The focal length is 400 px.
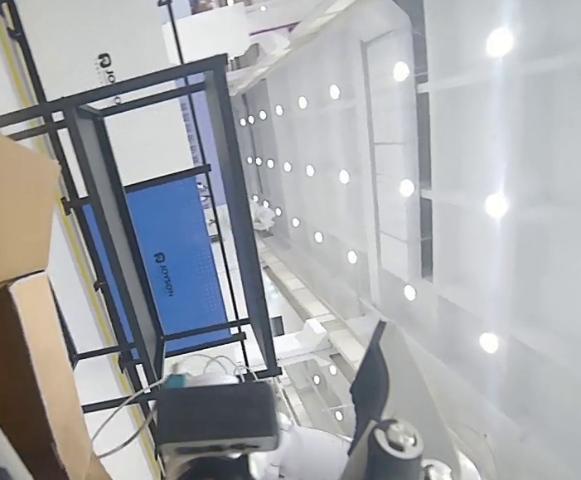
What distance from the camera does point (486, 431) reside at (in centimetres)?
512.0

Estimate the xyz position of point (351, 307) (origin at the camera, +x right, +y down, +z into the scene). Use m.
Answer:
(0.973, 1.079, 6.714)

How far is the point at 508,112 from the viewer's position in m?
4.48

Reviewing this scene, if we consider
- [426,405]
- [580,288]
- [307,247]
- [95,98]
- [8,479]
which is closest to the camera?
[8,479]

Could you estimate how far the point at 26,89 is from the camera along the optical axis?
2.62 m

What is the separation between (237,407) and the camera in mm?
202

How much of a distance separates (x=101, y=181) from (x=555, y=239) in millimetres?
4381

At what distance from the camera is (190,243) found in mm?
3183

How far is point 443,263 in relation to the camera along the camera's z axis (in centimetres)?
541.1

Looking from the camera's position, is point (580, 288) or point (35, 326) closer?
point (35, 326)

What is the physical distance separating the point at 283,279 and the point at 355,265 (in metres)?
1.34

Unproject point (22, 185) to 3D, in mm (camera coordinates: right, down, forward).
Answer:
(-240, -56, 326)

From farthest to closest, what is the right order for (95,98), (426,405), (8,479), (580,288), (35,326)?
(580,288) > (95,98) > (35,326) > (426,405) > (8,479)

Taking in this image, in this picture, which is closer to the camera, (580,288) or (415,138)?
(580,288)

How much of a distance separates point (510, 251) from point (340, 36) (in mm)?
3277

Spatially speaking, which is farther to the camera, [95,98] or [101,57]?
[101,57]

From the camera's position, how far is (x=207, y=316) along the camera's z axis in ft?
11.07

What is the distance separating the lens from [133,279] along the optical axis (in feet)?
3.69

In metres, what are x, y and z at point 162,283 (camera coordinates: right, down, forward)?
(-1.038, 0.339, 3.183)

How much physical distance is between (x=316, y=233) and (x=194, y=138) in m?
4.13

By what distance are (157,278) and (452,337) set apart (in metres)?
3.94

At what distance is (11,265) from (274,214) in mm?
6920

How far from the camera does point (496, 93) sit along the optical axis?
14.938ft
